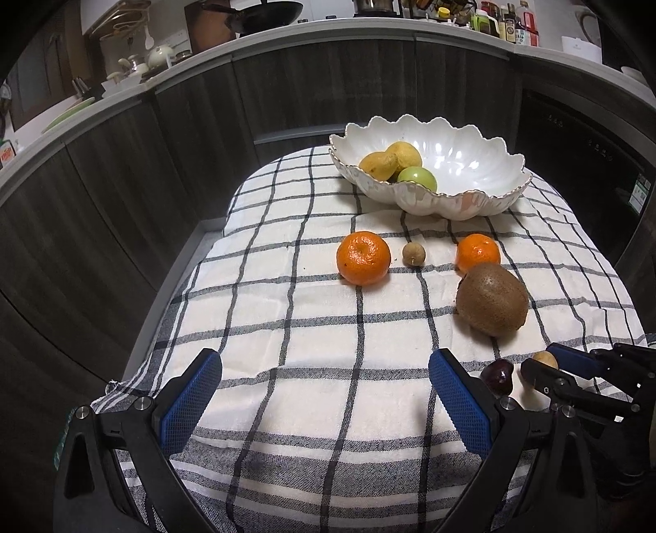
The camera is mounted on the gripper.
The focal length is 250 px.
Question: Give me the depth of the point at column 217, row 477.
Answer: ~0.121 m

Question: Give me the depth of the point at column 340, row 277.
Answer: ~0.236 m

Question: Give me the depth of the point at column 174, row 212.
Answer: ~0.911 m

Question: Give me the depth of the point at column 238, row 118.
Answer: ~0.734 m

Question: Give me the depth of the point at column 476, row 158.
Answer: ~0.331 m

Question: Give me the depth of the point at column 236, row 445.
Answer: ~0.140 m

